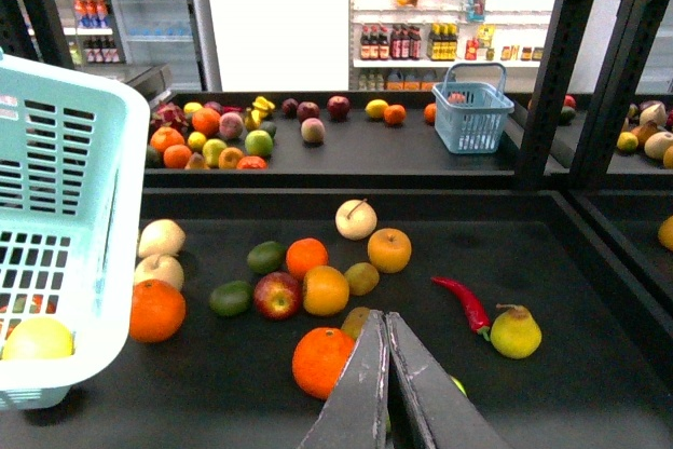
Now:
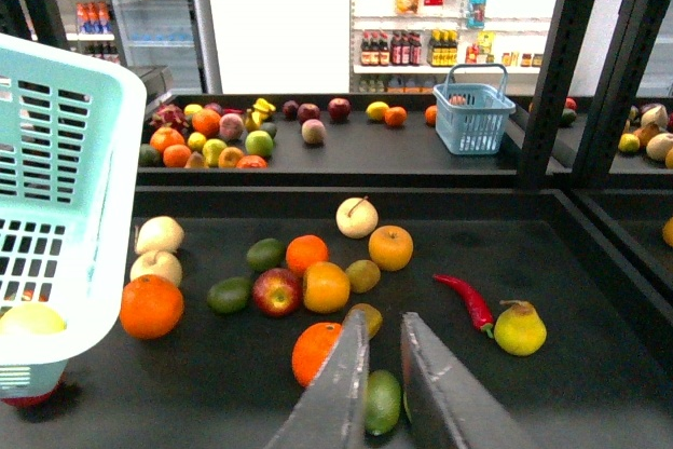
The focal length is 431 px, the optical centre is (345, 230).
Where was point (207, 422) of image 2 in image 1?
[210, 425]
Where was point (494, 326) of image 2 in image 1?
[490, 329]
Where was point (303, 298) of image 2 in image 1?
[303, 302]
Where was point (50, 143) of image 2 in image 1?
[55, 158]
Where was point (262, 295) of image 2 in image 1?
[263, 299]
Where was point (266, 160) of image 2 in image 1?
[266, 160]
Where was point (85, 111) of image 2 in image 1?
[90, 128]
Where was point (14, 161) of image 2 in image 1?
[20, 176]
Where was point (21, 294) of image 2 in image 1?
[28, 306]
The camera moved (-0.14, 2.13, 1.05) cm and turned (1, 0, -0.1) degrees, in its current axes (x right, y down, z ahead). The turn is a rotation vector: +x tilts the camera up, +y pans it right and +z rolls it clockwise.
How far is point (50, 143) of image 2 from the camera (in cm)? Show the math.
Same point in image 1: (55, 158)
Lens distortion: small
Without the rotation = (55, 158) rotated by (-1, 0, 0.1) degrees = (56, 165)
Shift in y = 165 − 143 = 22 px
Pixels from centre = 165 − 230 = -65 px
Depth = (focal length × move down − pixels from centre × move ahead) ÷ shift = (431 × 2.13 − (-65) × 1.05) ÷ 22 = (918.03 − (-68.25)) ÷ 22 = 986.28 ÷ 22 = 44.8 cm
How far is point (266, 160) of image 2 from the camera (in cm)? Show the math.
Same point in image 1: (266, 160)
Lens distortion: small
Without the rotation = (266, 160) rotated by (-1, 0, 0.1) degrees = (266, 168)
Shift in y = 168 − 160 = 8 px, too small to triangulate
Depth by eye ≈ 133.5 cm
